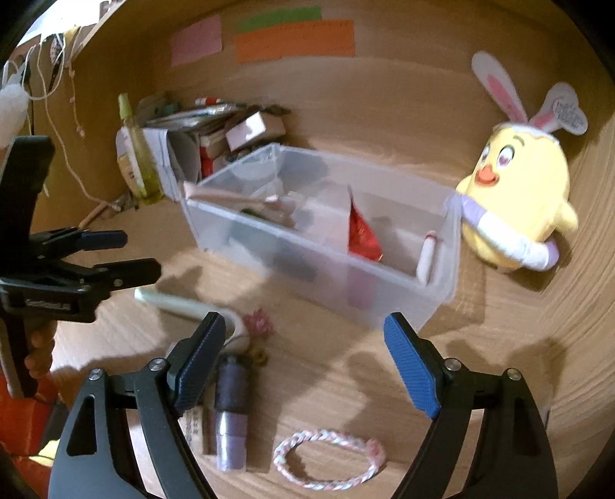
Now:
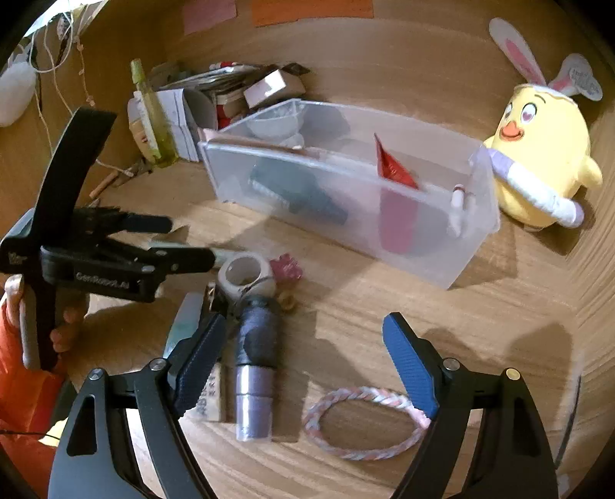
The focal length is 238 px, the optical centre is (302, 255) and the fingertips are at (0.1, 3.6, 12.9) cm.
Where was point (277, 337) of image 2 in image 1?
[250, 387]
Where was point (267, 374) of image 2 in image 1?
[241, 418]
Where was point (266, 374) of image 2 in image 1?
[240, 419]
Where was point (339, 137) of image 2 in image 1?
[317, 181]
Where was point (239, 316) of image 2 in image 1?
[217, 367]
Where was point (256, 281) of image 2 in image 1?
[231, 339]
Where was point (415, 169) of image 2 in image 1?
[387, 215]
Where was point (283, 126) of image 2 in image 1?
[263, 170]
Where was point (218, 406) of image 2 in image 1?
[201, 441]
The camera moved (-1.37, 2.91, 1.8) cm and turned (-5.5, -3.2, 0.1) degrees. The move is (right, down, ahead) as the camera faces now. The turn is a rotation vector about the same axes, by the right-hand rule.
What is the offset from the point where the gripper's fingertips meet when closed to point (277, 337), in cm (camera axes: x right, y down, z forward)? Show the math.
Same point in image 1: (250, 387)
Lens distortion: too large to triangulate
Estimated depth ≈ 13.6 cm
Right of the camera ≈ -1.5 cm
Down from the camera ≈ 4.9 cm
From the fingertips = (right, down, depth) − fingertips = (-1.5, 4.9, 13.6) − (0.1, 3.6, 12.9) = (-1.6, 1.3, 0.7) cm
Would the fingertips close on that exact spot? maybe
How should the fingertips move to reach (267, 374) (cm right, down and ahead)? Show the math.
Same point in image 1: (241, 418)
Lens distortion: too large to triangulate
Estimated depth ≈ 11.8 cm
Right of the camera ≈ -2.0 cm
Down from the camera ≈ 6.6 cm
From the fingertips = (right, down, depth) − fingertips = (-2.0, 6.6, 11.8) − (0.1, 3.6, 12.9) = (-2.1, 3.0, -1.1) cm
Would the fingertips close on that exact spot? no
